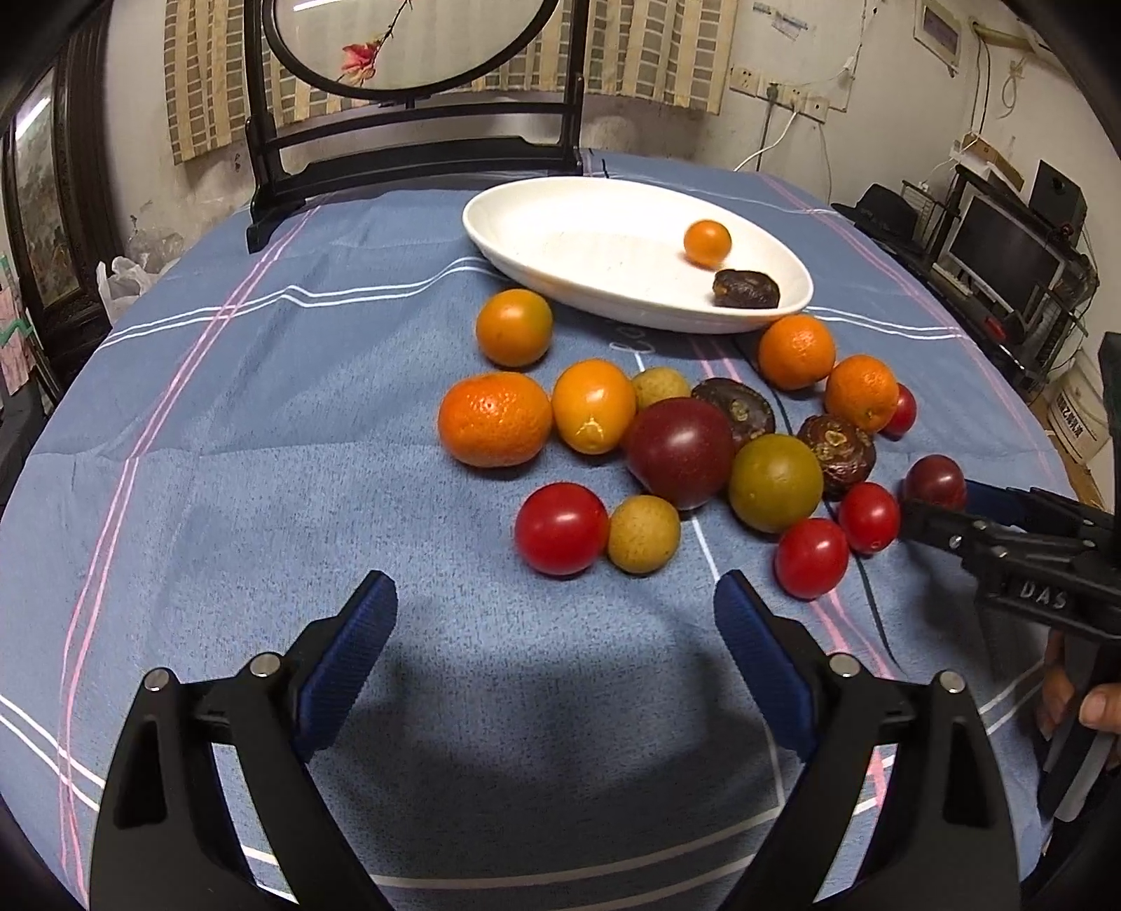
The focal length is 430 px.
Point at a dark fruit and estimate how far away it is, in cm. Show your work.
Location: (679, 444)
Opposite edges: (633, 421), (729, 476)
Span in the image = sqrt((729 - 633)^2 + (476 - 421)^2) = 111 px
True span: about 4.0 cm
Depth = focal length * true span / span in the image = 430 * 4.0 / 111 = 15.5 cm
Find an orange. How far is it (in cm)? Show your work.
Location: (496, 419)
Opposite edges: (437, 424), (551, 415)
Span in the image = sqrt((551 - 437)^2 + (424 - 415)^2) = 114 px
True span: about 4.2 cm
Depth = focal length * true span / span in the image = 430 * 4.2 / 114 = 15.8 cm
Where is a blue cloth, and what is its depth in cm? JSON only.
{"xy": [543, 745], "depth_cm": 10.5}
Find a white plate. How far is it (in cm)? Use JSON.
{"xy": [597, 244], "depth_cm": 29.6}
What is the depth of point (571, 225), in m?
0.316
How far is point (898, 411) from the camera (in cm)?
18.5
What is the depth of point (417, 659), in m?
0.119
